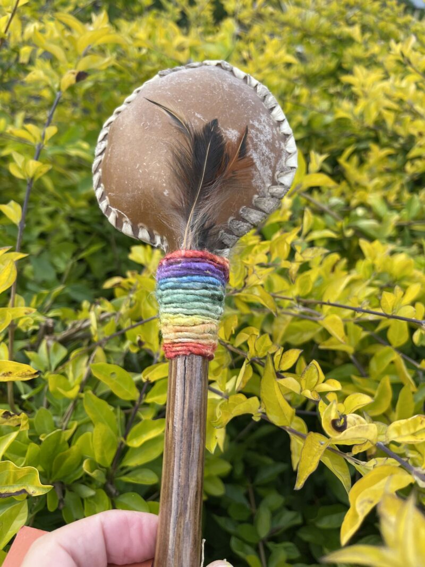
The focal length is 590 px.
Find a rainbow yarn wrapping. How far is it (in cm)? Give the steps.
Pixel: (190, 301)
Endpoints: (186, 354), (194, 250)
Span in pixels = sqrt((194 - 186)^2 + (354 - 250)^2) = 104 px
Actual span ≈ 5.4 cm
Depth = focal length * actual span / span in pixels = 590 * 5.4 / 104 = 30.6 cm
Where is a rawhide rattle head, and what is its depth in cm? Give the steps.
Pixel: (195, 158)
Endpoints: (100, 205), (283, 113)
Span in pixels = sqrt((283 - 100)^2 + (205 - 113)^2) = 205 px
Actual span ≈ 11.1 cm
Depth = focal length * actual span / span in pixels = 590 * 11.1 / 205 = 31.9 cm
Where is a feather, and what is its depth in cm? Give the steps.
Pixel: (204, 178)
Endpoints: (201, 248), (207, 123)
Span in pixels = sqrt((207 - 201)^2 + (248 - 123)^2) = 125 px
Actual span ≈ 6.7 cm
Depth = focal length * actual span / span in pixels = 590 * 6.7 / 125 = 31.6 cm
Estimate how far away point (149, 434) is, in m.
0.36
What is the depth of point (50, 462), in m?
0.35
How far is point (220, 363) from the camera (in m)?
0.38
